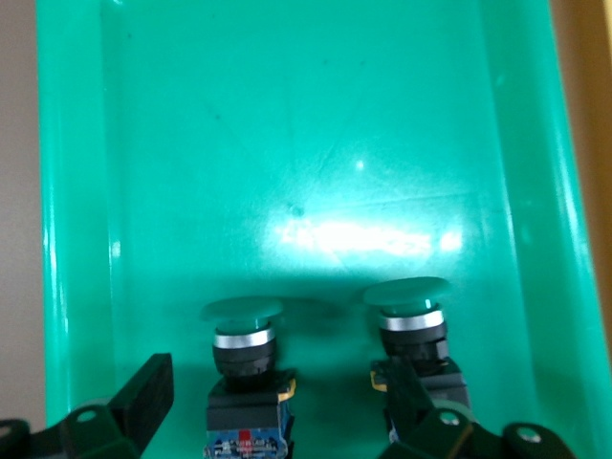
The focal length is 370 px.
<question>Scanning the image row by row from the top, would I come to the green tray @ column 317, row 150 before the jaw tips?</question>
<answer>yes</answer>
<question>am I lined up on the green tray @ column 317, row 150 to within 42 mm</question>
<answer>no</answer>
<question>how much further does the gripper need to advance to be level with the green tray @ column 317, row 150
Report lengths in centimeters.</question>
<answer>4.4</answer>
